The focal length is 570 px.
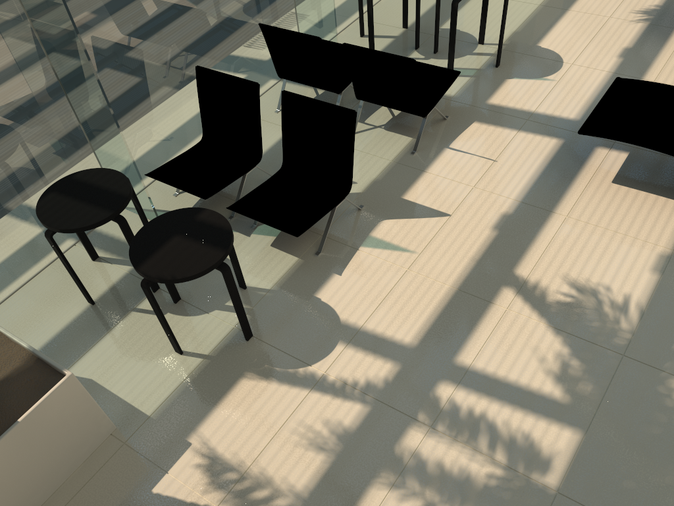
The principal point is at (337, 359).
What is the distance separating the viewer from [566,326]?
13.1 feet

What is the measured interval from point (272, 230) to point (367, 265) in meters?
0.94

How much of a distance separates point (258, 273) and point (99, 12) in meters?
2.27

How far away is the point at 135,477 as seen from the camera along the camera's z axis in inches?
142

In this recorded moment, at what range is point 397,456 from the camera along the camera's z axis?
139 inches

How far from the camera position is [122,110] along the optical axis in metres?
4.85

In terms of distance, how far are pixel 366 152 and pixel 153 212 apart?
2.03 meters

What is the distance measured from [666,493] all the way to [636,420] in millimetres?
472

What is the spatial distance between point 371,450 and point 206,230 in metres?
1.78

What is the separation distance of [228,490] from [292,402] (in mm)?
714

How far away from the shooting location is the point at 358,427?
3.67 meters

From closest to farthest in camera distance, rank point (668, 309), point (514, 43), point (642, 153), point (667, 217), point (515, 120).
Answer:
point (668, 309) → point (667, 217) → point (642, 153) → point (515, 120) → point (514, 43)

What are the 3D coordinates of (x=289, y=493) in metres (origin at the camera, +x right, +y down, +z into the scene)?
(-0.28, 0.80, 3.45)

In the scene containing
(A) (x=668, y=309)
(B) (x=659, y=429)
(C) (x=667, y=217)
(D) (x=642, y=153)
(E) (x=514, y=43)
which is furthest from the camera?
(E) (x=514, y=43)

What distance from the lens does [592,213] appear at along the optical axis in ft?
15.2

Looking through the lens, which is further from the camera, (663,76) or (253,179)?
(663,76)

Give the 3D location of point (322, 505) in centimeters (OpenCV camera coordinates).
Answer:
(-9, 86, 339)

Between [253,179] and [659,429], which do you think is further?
[253,179]

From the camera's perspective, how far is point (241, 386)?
3.95 meters

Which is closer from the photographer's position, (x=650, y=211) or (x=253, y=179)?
(x=650, y=211)

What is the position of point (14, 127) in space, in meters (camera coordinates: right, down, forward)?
(-2.34, -1.69, 4.17)

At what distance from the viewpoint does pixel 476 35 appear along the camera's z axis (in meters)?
6.51

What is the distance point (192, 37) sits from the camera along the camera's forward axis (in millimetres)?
5131
